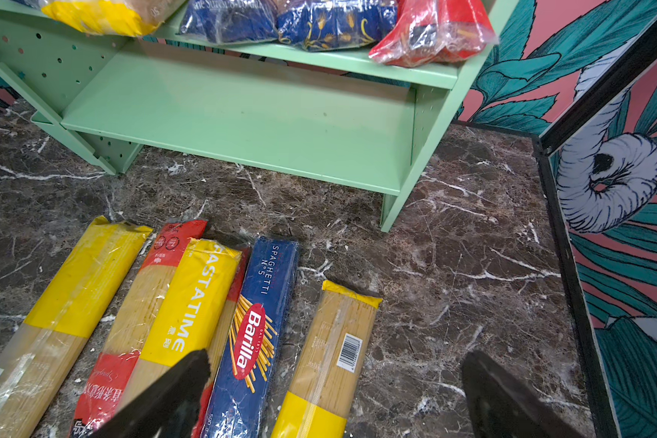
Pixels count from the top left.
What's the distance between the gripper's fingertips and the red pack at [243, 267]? 0.316 meters
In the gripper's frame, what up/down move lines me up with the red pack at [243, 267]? down: 0.144 meters
